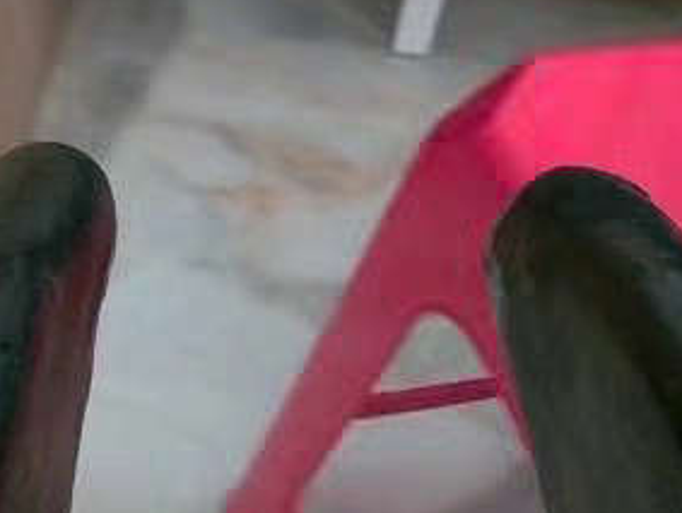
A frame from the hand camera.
Input: What's the distance to the surface at 439,61 from the camera position?
Output: Roughly 1032 millimetres
Input: Could you figure out which of the surface at 663,405 and the surface at 234,326 is farther away?
Output: The surface at 234,326
Input: Compute the norm of the vector from the surface at 439,61 to the surface at 410,54.
Output: Roughly 31 millimetres
Input: Which of the two, the surface at 225,388 or the surface at 131,15, is further from the camera?
Output: The surface at 131,15
Input: How far is the surface at 413,282 to the surface at 131,15?
Output: Roughly 711 millimetres
Input: Depth to the surface at 413,282, please.
Output: Roughly 391 millimetres
Input: what depth is the surface at 410,54 at
Output: Roughly 1030 millimetres
